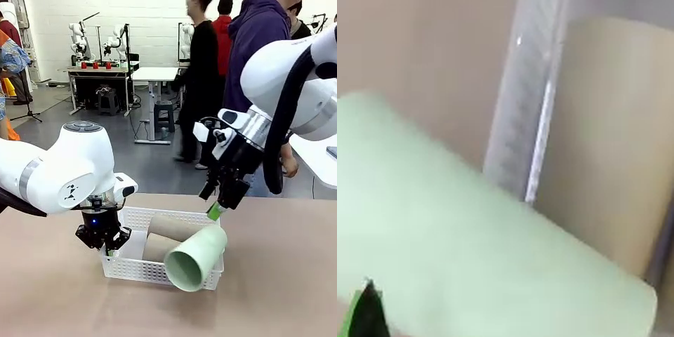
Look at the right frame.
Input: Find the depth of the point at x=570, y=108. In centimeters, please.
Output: It's roughly 27.1 cm from the lens.
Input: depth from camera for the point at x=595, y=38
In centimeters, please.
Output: It's about 26.7 cm away.
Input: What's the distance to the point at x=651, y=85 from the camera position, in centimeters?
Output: Its depth is about 25.9 cm.
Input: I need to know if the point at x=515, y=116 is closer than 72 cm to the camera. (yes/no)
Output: yes
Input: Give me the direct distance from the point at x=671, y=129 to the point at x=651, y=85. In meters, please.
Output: approx 0.025 m
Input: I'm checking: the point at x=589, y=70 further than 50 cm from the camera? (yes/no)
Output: no
